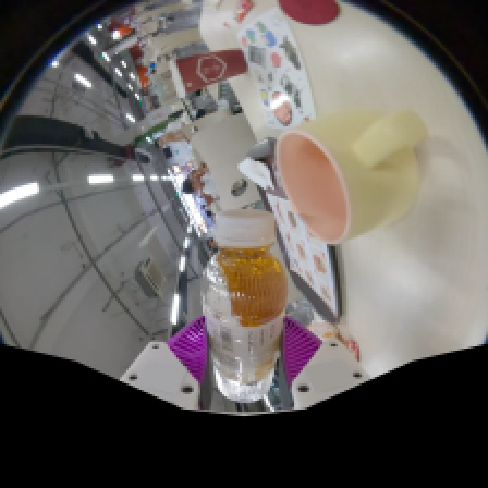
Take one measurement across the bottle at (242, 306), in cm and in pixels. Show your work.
Real size ≈ 4.6 cm
Endpoints: (203, 306), (284, 306)
Size in pixels = 284 - 203 = 81 px
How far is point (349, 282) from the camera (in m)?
0.285
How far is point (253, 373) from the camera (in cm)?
11.5
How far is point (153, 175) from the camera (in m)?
7.104
